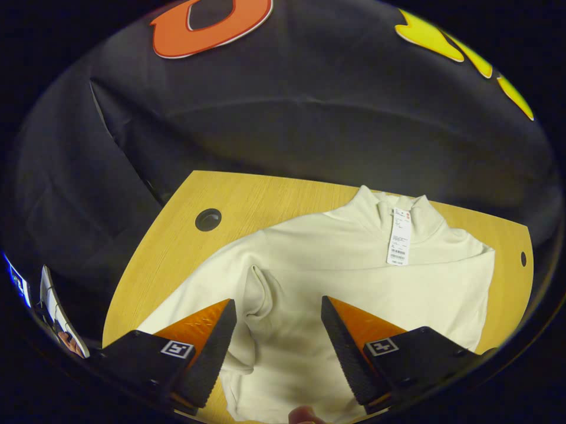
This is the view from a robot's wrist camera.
[INFO] camera range to pixel (x=409, y=120): 0.245 metres
[INFO] range the cream high-neck sweater @ (x=337, y=277) to the wooden table @ (x=184, y=247): 0.285 metres
[INFO] distance from camera to pixel (x=265, y=83): 0.262 metres
[INFO] the wooden table @ (x=184, y=247) distance to camera: 0.327 metres
[INFO] the cream high-neck sweater @ (x=337, y=277) camera depth: 0.253 metres
